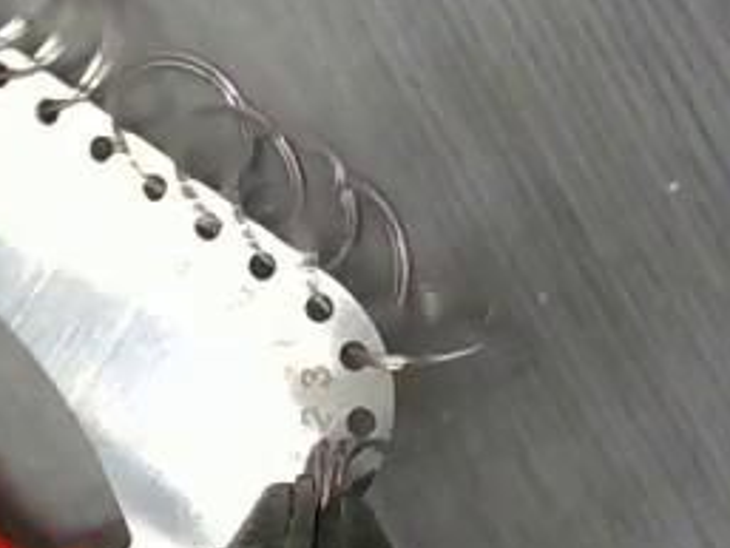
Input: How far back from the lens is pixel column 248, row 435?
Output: 16.9 cm.
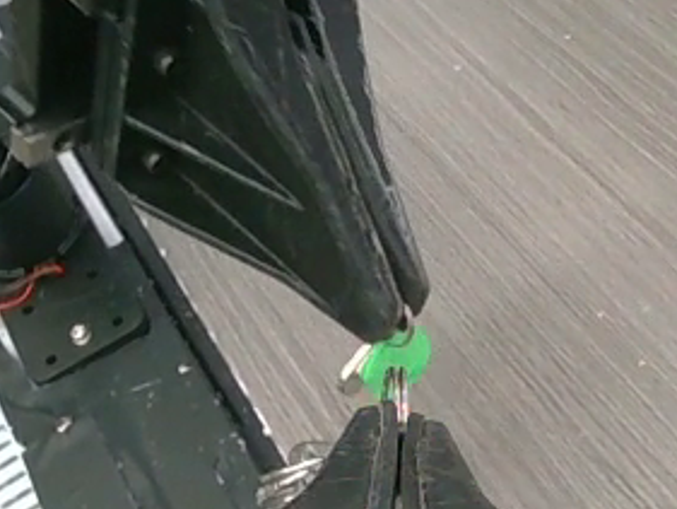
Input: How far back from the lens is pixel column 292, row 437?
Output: 46.7 cm.
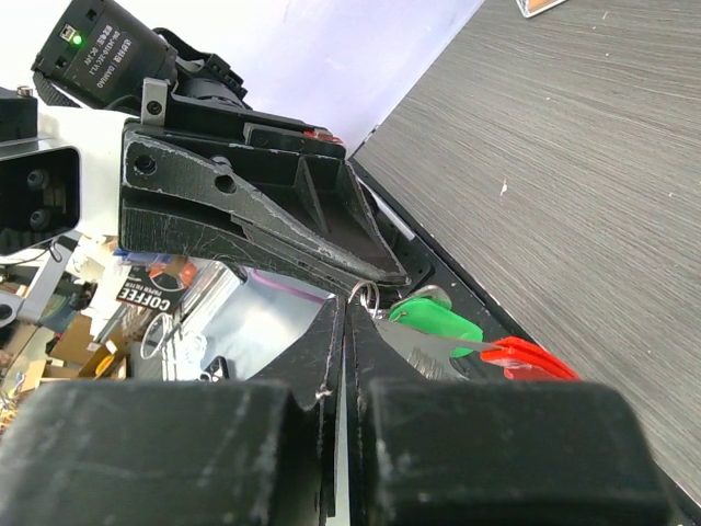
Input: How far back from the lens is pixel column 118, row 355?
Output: 338.2 cm.
